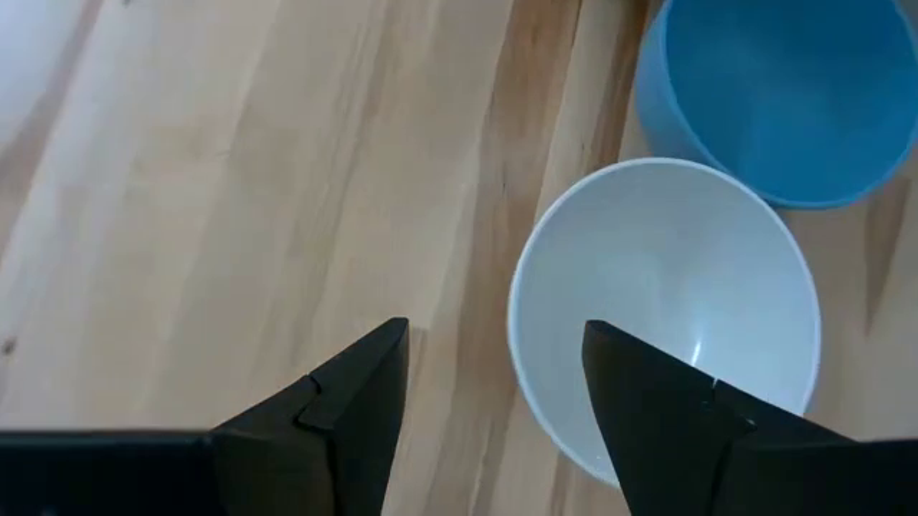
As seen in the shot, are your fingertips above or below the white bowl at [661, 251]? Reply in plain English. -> The fingertips appear below the white bowl at [661, 251] in the shot.
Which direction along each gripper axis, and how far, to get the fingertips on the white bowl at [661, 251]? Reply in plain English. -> It's 106 millimetres right, 31 millimetres down and 161 millimetres forward in the gripper's frame.
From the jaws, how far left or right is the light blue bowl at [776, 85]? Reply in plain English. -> 189 millimetres right, roughly.
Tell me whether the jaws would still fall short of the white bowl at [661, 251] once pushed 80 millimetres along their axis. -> Yes
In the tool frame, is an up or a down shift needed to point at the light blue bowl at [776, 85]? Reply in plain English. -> Go up.
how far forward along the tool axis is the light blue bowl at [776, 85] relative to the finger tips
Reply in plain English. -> 218 millimetres.
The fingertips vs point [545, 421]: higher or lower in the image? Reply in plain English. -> In the image, the fingertips appear higher than point [545, 421].
